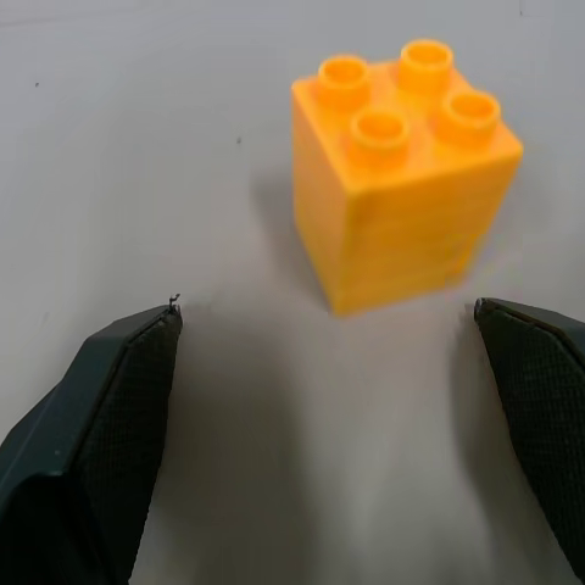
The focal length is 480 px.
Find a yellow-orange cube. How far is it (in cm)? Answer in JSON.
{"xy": [404, 172], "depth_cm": 7.5}
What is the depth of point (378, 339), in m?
0.10
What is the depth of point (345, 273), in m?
0.09
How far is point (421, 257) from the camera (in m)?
0.09
